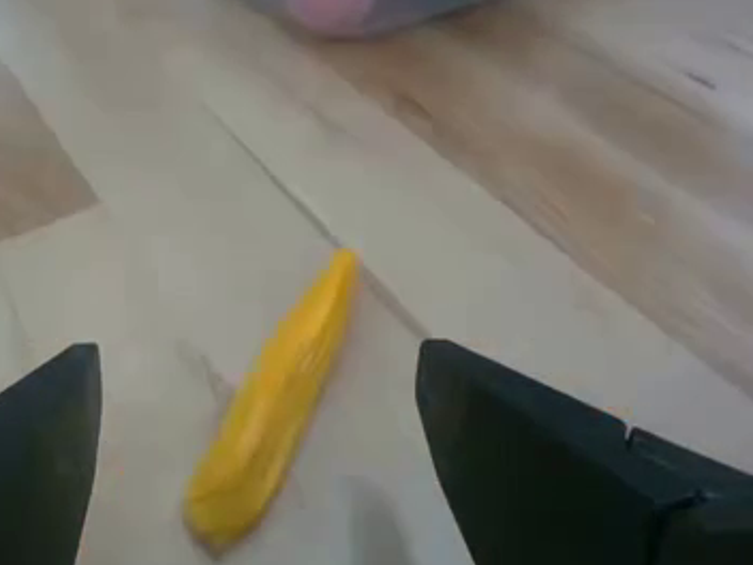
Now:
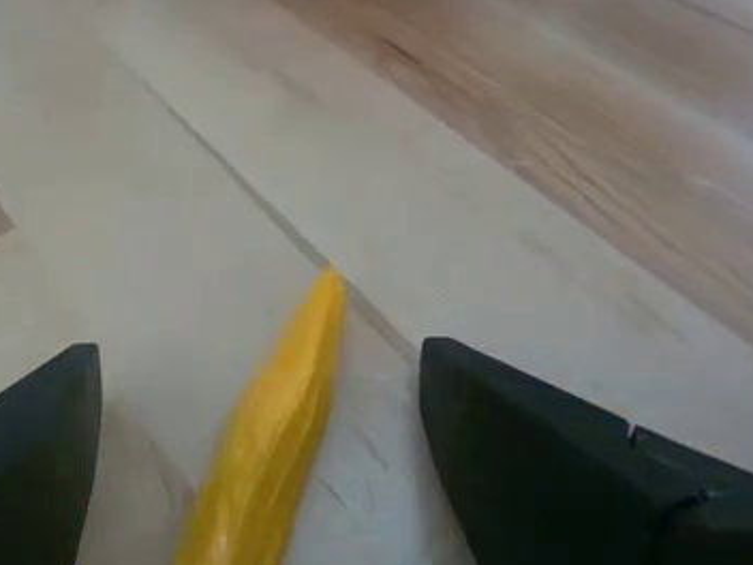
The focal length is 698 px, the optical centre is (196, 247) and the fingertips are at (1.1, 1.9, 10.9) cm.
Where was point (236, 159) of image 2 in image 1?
[279, 171]
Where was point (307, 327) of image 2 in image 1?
[327, 287]
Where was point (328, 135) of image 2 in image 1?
[355, 161]
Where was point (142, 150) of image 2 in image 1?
[203, 158]
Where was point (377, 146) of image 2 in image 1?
[394, 173]
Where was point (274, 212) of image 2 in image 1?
[307, 210]
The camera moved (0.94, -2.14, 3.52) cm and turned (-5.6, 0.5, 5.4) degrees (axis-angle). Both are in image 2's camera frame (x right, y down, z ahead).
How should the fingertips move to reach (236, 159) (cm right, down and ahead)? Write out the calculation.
Same point in image 1: (279, 171)
Lens distortion: small
With the camera's turn undone = (279, 171) rotated by (5.6, -0.5, -5.4) degrees = (263, 94)
Disparity in y = 94 - 159 = -65 px
Pixels from centre = 94 - 247 = -153 px
Depth = (focal length * move down - pixels from centre * move ahead) / disparity = (698 * (-2.14) - (-153) * 3.52) / (-65) = (-1493.72 - (-538.56)) / (-65) = -955.16 / (-65) = 14.7 cm
Right of the camera = (x - centre x) * depth / focal length = (236 - 196) * 14.7 / 698 = 0.8 cm
Down from the camera = (y - centre y) * depth / focal length = (159 - 247) * 14.7 / 698 = -1.9 cm
Offset = (right, down, depth) - fingertips = (0.8, -1.9, 14.7) - (1.1, 1.9, 10.9) = (-0.3, -3.8, 3.8) cm
Between the fingers? no
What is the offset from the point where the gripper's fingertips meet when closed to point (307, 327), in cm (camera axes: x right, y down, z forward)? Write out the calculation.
Same point in image 1: (327, 287)
Lens distortion: small
With the camera's turn undone = (327, 287) rotated by (5.6, -0.5, -5.4) degrees = (321, 207)
Disparity in y = 207 - 327 = -120 px
Pixels from centre = 207 - 247 = -40 px
Depth = (focal length * move down - pixels from centre * move ahead) / disparity = (698 * (-2.14) - (-40) * 3.52) / (-120) = (-1493.72 - (-140.8)) / (-120) = -1352.92 / (-120) = 11.3 cm
Right of the camera = (x - centre x) * depth / focal length = (307 - 196) * 11.3 / 698 = 1.8 cm
Down from the camera = (y - centre y) * depth / focal length = (327 - 247) * 11.3 / 698 = 1.3 cm
Offset = (right, down, depth) - fingertips = (1.8, 1.3, 11.3) - (1.1, 1.9, 10.9) = (0.7, -0.6, 0.4) cm
Between the fingers? yes
